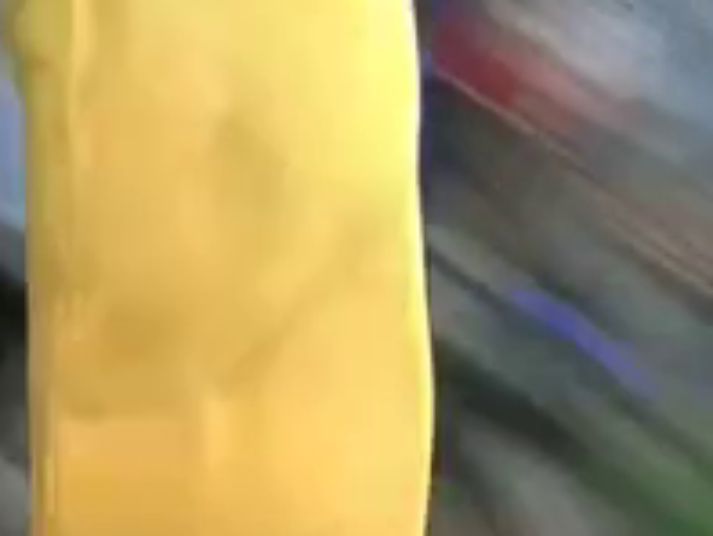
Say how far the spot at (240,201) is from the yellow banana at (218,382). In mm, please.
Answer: Around 12 millimetres
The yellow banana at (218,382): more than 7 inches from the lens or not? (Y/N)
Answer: N
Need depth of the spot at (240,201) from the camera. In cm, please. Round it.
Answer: Around 8 centimetres
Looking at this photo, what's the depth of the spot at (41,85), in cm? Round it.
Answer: Around 8 centimetres
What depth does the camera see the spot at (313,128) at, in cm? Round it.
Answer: Around 8 centimetres
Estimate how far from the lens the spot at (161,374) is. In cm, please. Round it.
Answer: Around 8 centimetres
